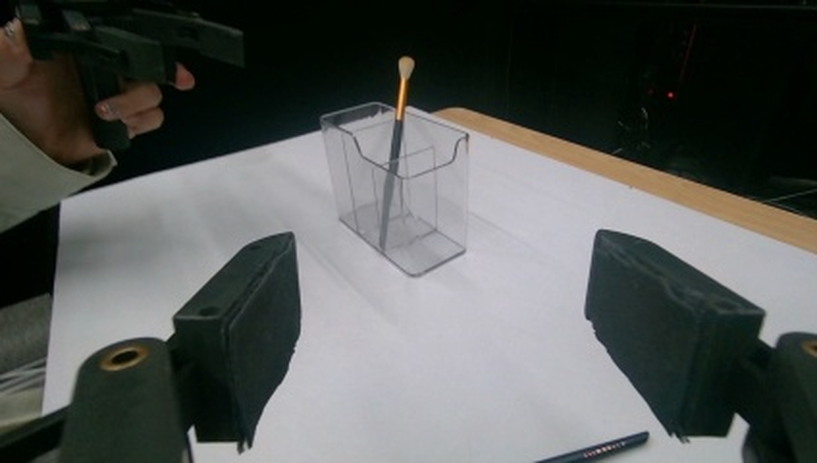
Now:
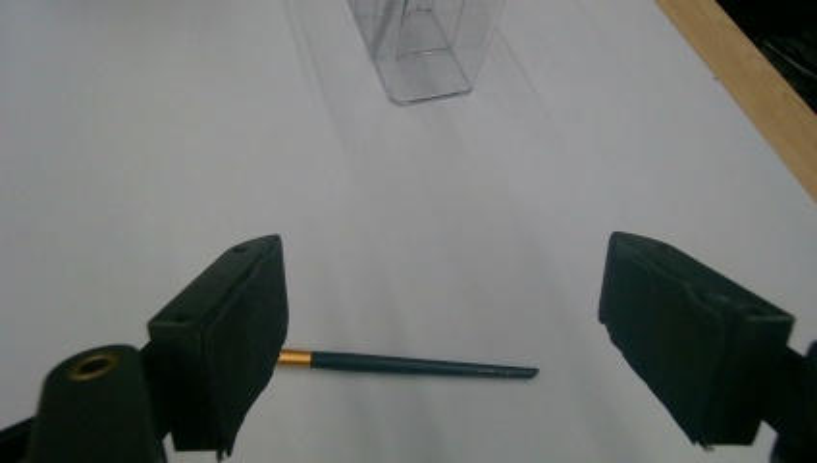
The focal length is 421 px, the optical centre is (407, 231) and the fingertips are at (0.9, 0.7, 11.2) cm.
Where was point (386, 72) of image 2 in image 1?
[396, 258]
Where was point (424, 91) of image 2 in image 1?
[431, 261]
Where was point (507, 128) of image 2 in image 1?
[506, 265]
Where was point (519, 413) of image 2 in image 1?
out of view
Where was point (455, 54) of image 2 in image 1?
[442, 232]
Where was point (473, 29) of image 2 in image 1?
[449, 213]
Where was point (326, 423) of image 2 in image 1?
out of view
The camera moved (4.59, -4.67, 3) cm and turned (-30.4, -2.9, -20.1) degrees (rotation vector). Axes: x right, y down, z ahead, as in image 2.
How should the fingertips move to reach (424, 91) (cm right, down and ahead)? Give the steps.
Match in image 1: (431, 261)
Lens distortion: small
Corrected for the turn = (431, 261) rotated by (30.4, 2.9, 20.1) degrees = (486, 39)
Shift in x = 486 - 424 = 62 px
Pixels from centre = 486 - 407 = 79 px
Depth = (focal length · move right - pixels from centre · move ahead) / shift = (421 · 4.59 - 79 · 3) / 62 = (1932.39 - 237) / 62 = 1695.39 / 62 = 27.3 cm
Right of the camera = (x - centre x) · depth / focal length = (424 - 407) · 27.3 / 421 = 1.1 cm
Down from the camera = (y - centre y) · depth / focal length = (91 - 231) · 27.3 / 421 = -9.1 cm
Offset = (right, down, depth) - fingertips = (1.1, -9.1, 27.3) - (0.9, 0.7, 11.2) = (0.2, -9.8, 16.1) cm
Would the fingertips close on that exact spot? no
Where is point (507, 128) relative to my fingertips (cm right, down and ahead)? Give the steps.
Match in image 1: (506, 265)
Lens distortion: small
Corrected for the turn = (506, 265) rotated by (30.4, 2.9, 20.1) degrees = (560, 74)
Shift in y = 74 - 128 = -54 px
Pixels from centre = 74 - 231 = -157 px
Depth = (focal length · move down - pixels from centre · move ahead) / shift = (421 · (-4.67) - (-157) · 3) / (-54) = (-1966.07 - (-471)) / (-54) = -1495.07 / (-54) = 27.7 cm
Right of the camera = (x - centre x) · depth / focal length = (507 - 407) · 27.7 / 421 = 6.6 cm
Down from the camera = (y - centre y) · depth / focal length = (128 - 231) · 27.7 / 421 = -6.8 cm
Offset = (right, down, depth) - fingertips = (6.6, -6.8, 27.7) - (0.9, 0.7, 11.2) = (5.7, -7.5, 16.5) cm
Would the fingertips close on that exact spot? no
